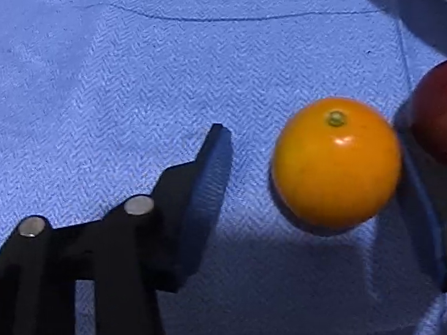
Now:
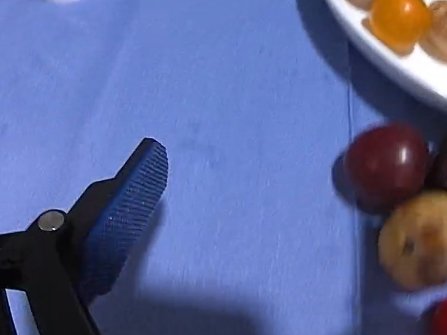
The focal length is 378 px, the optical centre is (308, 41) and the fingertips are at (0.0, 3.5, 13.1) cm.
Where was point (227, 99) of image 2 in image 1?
[238, 61]
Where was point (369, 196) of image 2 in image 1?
out of view
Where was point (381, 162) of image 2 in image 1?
out of view
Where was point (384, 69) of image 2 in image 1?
out of view
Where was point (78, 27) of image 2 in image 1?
[52, 6]
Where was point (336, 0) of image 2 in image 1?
out of view
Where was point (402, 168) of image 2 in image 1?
out of view
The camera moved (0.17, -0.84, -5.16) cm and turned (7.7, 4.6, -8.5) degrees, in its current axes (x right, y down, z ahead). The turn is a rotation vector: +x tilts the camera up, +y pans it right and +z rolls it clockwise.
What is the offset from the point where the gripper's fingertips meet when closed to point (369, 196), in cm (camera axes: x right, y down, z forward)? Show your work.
Match in image 1: out of view, so can't triangulate
Estimated depth ~ 14.9 cm
Right of the camera ~ 2.6 cm
Down from the camera ~ 6.6 cm
From the fingertips = (right, down, depth) - fingertips = (2.6, 6.6, 14.9) - (0.0, 3.5, 13.1) = (2.6, 3.1, 1.8) cm
Is that point where the fingertips would close? no
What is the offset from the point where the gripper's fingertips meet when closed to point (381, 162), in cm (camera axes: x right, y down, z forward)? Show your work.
Match in image 1: out of view, so can't triangulate
Estimated depth ~ 14.9 cm
Right of the camera ~ 3.0 cm
Down from the camera ~ 5.0 cm
From the fingertips = (right, down, depth) - fingertips = (3.0, 5.0, 14.9) - (0.0, 3.5, 13.1) = (3.0, 1.5, 1.8) cm
Is that point where the fingertips would close? no
